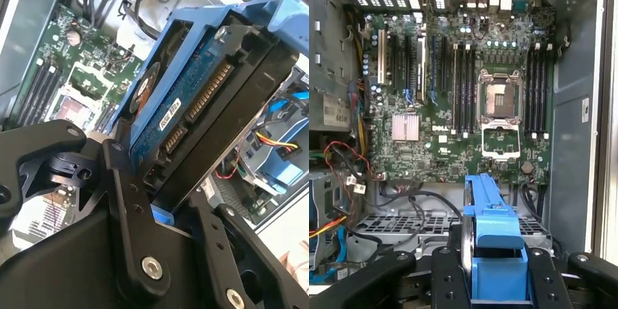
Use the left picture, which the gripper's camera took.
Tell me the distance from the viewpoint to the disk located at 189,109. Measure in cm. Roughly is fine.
10 cm

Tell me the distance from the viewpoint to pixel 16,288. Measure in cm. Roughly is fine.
5 cm

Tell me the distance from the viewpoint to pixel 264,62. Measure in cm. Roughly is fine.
8 cm

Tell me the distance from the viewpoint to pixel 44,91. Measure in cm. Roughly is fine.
41 cm

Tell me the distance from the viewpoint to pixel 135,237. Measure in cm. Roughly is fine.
7 cm

